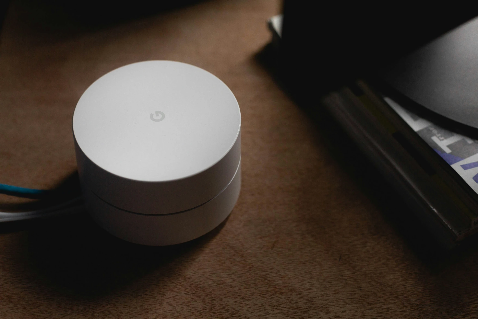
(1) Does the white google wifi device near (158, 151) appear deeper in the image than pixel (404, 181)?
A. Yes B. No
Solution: B
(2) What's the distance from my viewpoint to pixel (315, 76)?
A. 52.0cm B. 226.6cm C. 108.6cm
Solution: A
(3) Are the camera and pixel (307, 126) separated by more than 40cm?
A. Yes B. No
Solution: A
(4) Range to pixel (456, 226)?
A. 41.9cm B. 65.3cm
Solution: A
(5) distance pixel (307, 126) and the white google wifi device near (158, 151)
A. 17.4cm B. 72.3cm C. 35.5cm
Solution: A
